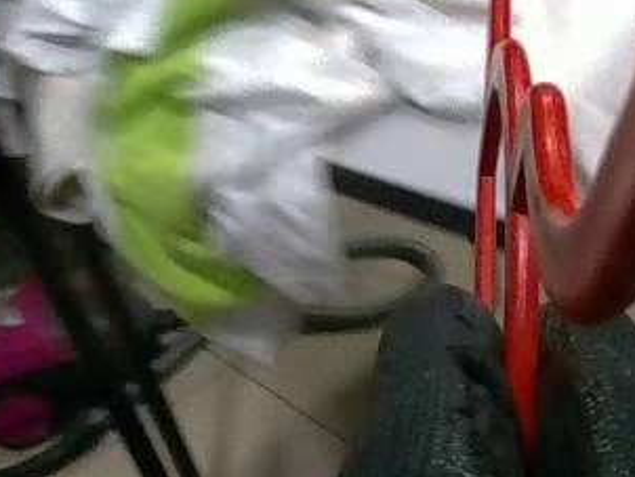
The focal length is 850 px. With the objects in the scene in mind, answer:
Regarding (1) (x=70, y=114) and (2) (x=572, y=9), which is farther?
(1) (x=70, y=114)

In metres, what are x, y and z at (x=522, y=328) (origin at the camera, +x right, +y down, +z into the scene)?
(0.019, 0.008, 0.075)

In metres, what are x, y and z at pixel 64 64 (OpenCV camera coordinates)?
(-0.136, -0.095, 0.495)

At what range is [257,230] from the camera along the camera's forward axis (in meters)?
0.380

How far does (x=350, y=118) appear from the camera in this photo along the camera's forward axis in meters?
0.376

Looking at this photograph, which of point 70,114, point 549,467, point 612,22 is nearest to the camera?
point 549,467

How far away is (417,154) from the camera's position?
14.03 inches

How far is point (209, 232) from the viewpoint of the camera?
1.341 ft

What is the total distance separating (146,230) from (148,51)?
0.279 ft

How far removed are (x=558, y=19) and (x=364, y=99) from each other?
9.4 cm

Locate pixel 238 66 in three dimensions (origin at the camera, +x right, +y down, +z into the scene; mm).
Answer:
(-34, -78, 401)

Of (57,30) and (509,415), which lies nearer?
(509,415)

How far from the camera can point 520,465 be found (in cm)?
6.3

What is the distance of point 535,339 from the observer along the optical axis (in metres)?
0.074

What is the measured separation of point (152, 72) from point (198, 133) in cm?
4.2

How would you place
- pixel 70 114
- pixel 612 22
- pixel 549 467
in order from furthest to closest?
pixel 70 114 → pixel 612 22 → pixel 549 467

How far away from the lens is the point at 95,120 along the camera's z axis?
436 millimetres

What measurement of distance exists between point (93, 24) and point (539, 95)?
45.8 cm

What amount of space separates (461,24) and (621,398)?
35.7cm

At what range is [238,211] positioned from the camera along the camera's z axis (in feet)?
1.244

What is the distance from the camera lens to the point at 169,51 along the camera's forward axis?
422mm
